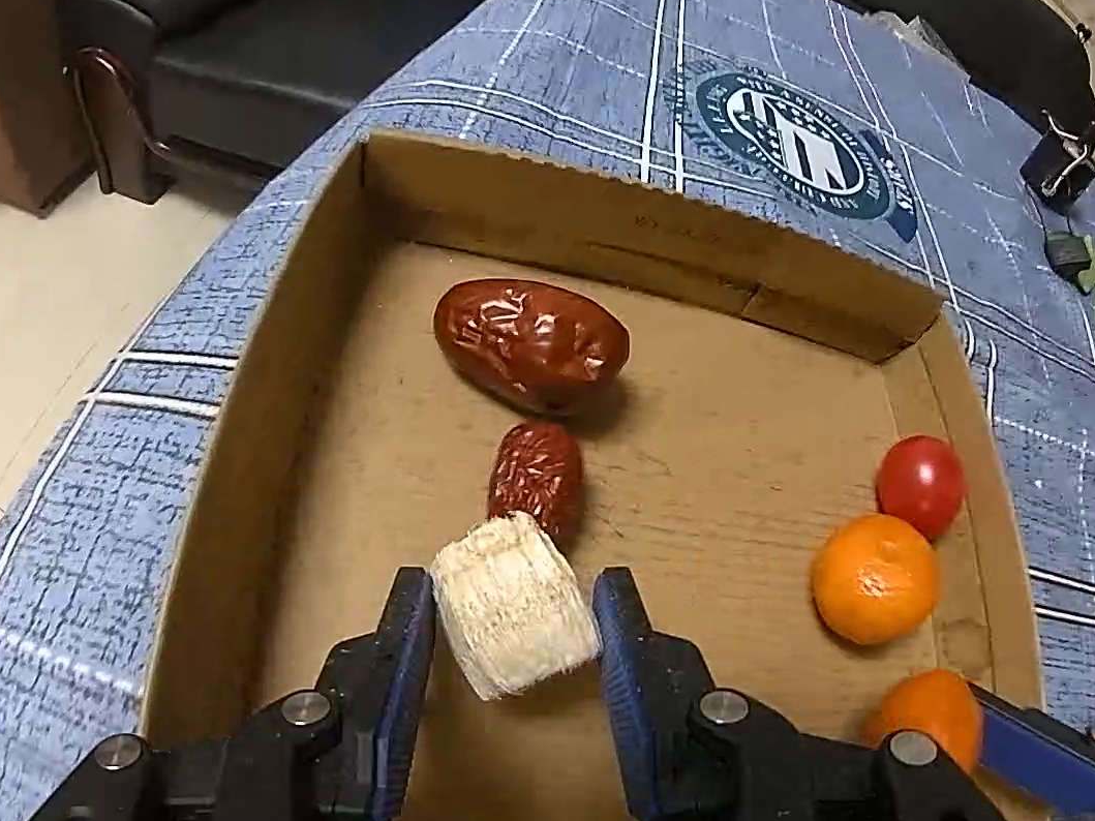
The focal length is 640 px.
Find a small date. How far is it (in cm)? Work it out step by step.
Position in the image: (538, 477)
Edge pixels: (493, 468), (582, 492)
Size in the image = √((582 - 493)² + (492 - 468)²) = 92 px
Physical size ≈ 2.0 cm
Depth = focal length × physical size / size in the image = 640 × 2.0 / 92 = 13.9 cm
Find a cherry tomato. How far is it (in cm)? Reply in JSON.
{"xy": [917, 487], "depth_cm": 15.8}
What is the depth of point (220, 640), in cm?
10.9
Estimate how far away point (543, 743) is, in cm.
12.4
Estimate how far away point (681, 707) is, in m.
0.08
